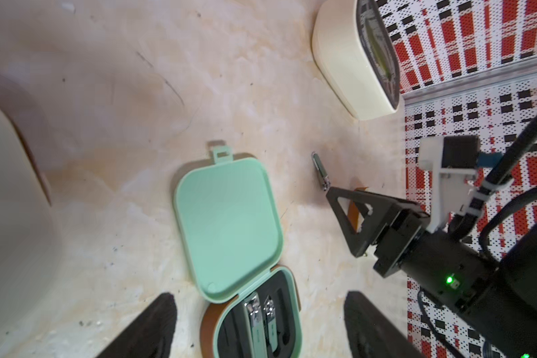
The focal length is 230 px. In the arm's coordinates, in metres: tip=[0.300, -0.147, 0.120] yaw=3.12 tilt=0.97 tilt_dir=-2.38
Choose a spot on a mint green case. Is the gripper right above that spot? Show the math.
Mint green case: at (223, 199)
Where the gripper would land: (157, 265)
Gap right in the image ≈ 0.055 m
Gap up in the image ≈ 0.047 m
Image right, in the arm's axes = (cos(yaw), sin(yaw)) = (cos(3.12), sin(3.12)) = (-1.000, 0.022)
Image up, in the arm's axes = (-sin(yaw), cos(yaw)) = (-0.022, -1.000)
Move = gap right × image right + gap up × image up = 0.055 × (-1.000, 0.022) + 0.047 × (-0.022, -1.000) = (-0.056, -0.046) m
Target = tip + move = (0.300, -0.147) + (-0.056, -0.046) = (0.244, -0.193) m
Distance to move = √((-0.056)² + (-0.046)²) = 0.072 m
Lined up (within 0.02 m)? 0.072 ≥ 0.02, so no
